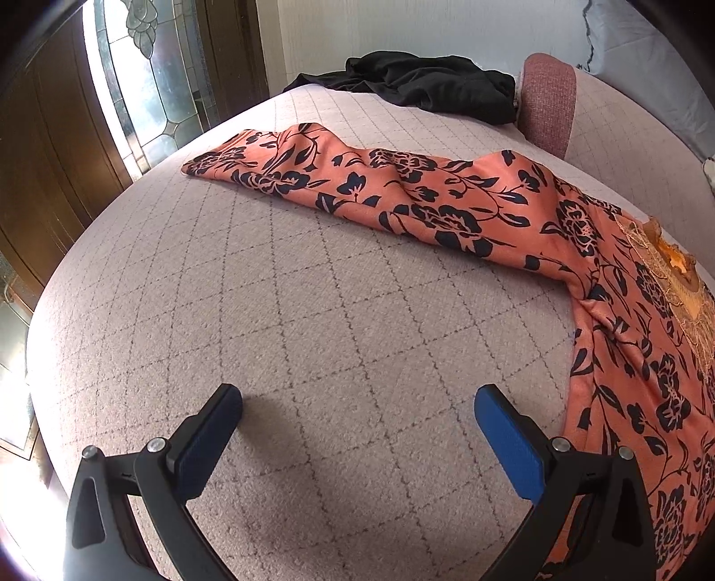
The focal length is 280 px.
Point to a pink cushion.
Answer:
(546, 98)

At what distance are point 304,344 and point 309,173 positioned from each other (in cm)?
16.9

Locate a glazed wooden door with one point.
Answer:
(148, 68)

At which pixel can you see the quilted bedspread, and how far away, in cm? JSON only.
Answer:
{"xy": [290, 290], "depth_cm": 15.3}

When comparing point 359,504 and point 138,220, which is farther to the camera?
point 138,220

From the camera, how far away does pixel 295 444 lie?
0.104 m

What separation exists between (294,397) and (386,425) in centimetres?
4.3

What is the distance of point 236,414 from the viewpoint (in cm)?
10.4

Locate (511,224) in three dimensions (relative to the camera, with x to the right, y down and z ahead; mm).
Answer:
(121, -64, 182)

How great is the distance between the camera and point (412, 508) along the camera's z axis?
89mm

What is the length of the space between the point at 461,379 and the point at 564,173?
38.3cm

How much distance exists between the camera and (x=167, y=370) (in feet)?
0.395

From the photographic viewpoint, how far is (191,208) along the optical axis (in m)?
0.213

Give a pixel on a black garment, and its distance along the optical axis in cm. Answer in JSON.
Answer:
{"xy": [424, 86], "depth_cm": 31.4}

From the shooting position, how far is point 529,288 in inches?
6.24

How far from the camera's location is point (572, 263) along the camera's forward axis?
6.02 inches

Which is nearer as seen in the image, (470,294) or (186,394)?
(186,394)

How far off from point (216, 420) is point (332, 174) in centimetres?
20.7

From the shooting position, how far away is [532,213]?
0.579 feet

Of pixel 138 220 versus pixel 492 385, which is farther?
pixel 138 220

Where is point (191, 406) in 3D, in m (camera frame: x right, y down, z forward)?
(-0.081, 0.049, 0.110)
